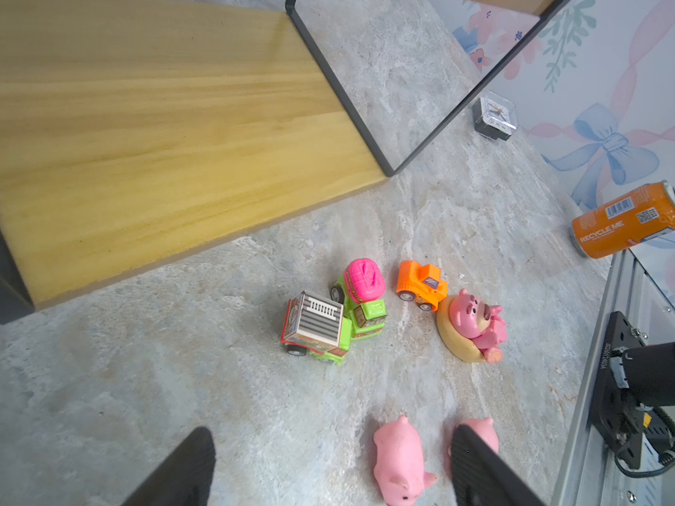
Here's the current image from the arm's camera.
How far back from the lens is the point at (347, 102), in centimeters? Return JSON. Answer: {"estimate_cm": 32.6}
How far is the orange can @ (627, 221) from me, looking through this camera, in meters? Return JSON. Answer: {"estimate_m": 0.434}
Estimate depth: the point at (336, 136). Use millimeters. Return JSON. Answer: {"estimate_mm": 302}
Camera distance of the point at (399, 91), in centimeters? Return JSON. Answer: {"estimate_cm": 41.2}
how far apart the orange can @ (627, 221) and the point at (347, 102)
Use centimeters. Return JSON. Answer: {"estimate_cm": 40.9}
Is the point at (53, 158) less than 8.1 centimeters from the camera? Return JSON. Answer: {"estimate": false}
